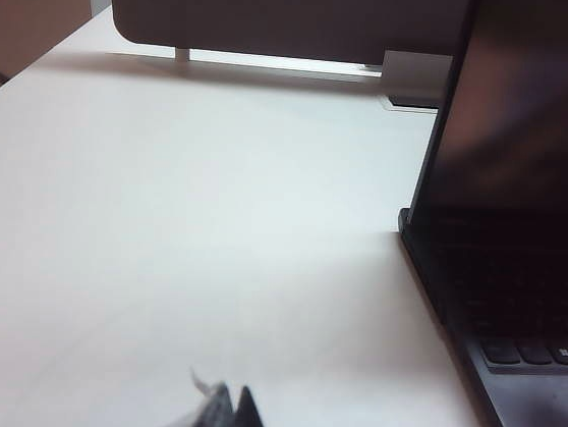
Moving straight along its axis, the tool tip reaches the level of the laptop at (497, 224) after 25.6 cm.
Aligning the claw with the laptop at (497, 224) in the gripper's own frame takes 18.1 cm right and 10.3 cm down.
